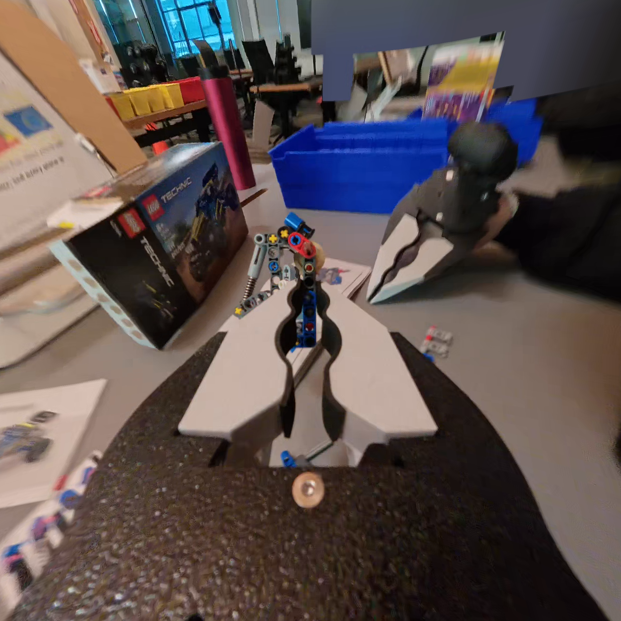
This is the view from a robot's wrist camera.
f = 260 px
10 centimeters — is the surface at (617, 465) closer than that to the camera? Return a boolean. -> False
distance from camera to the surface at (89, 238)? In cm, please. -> 20.5 centimeters
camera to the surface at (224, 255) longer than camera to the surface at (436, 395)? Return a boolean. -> True
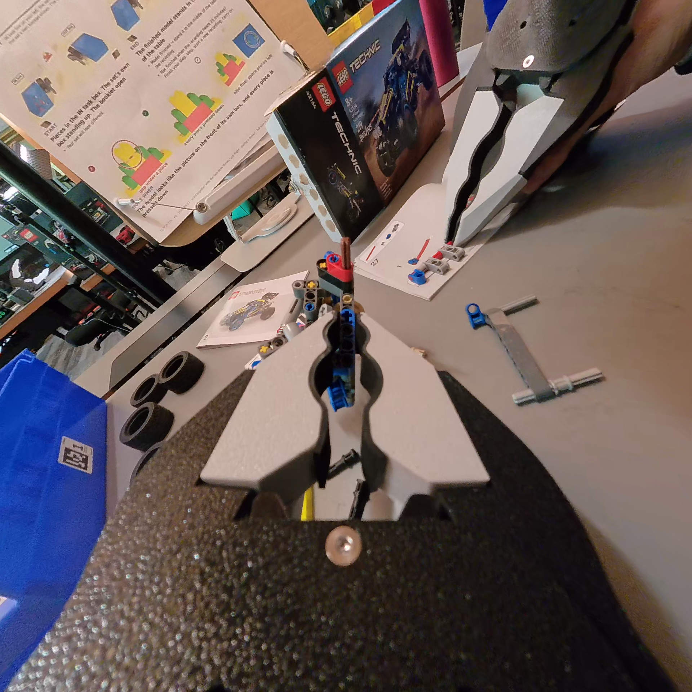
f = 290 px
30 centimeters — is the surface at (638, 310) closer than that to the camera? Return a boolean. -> True
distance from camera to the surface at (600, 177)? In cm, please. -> 21.7 centimeters
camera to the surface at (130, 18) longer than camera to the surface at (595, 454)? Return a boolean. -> True
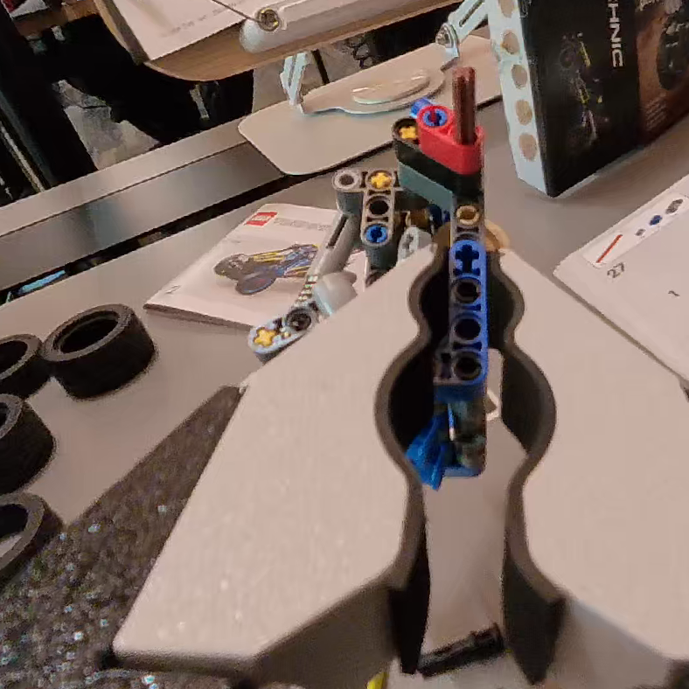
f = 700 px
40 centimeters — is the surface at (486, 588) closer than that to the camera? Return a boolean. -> True
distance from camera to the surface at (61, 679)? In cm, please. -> 6.8 centimeters
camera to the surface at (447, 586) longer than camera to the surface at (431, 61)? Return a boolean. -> False
